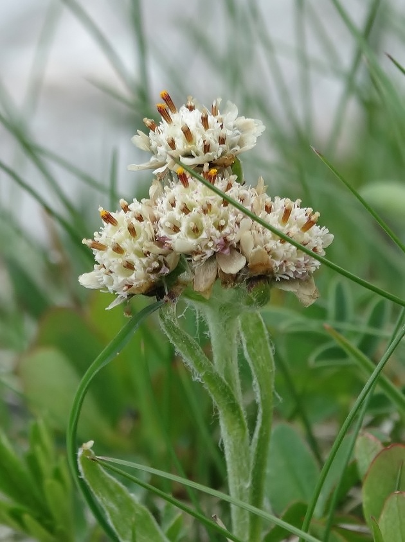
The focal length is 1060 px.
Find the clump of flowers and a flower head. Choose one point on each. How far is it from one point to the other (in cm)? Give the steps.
Clump of flowers: at (202, 214), depth ≈ 8.0 cm
Flower head: at (196, 135), depth ≈ 8.4 cm
Gap across the image ≈ 0.7 cm
Depth gap = 8.4 - 8.0 = 0.4 cm
Straight-line distance = √(gap across the image² + depth gap²) = √(0.7² + 0.4²) = 0.8 cm
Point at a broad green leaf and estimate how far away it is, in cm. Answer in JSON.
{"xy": [81, 355], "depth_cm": 12.2}
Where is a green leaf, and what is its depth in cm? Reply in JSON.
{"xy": [57, 391], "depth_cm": 11.7}
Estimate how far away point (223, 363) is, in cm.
8.5
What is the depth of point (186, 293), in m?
0.08
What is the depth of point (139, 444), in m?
0.12
